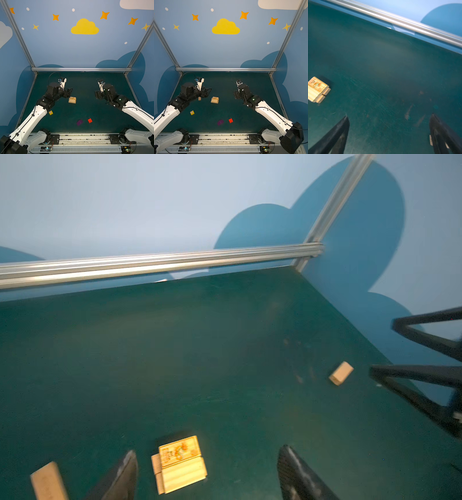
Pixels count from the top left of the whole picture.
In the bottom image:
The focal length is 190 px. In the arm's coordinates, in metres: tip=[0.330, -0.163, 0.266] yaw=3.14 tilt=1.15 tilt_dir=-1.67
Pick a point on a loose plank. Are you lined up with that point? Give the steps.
Loose plank: pixel (49, 482)
Spot straight below the gripper: (169, 493)
Offset right in the image ~ -0.162 m
Offset up in the image ~ 0.013 m
Image right, in the arm's axes = (cos(yaw), sin(yaw)) = (cos(3.14), sin(3.14)) = (-1.000, 0.002)
Image up, in the arm's axes = (-sin(yaw), cos(yaw)) = (-0.002, -1.000)
Move = offset right * image right + offset up * image up = -0.162 * (-1.000, 0.002) + 0.013 * (-0.002, -1.000) = (0.162, -0.013) m
Goal = tip + move = (0.330, -0.163) + (0.162, -0.013) = (0.492, -0.176) m
Distance to move = sqrt(0.162**2 + (-0.013)**2) = 0.163 m
Lined up (within 0.02 m)? 0.163 >= 0.02, so no
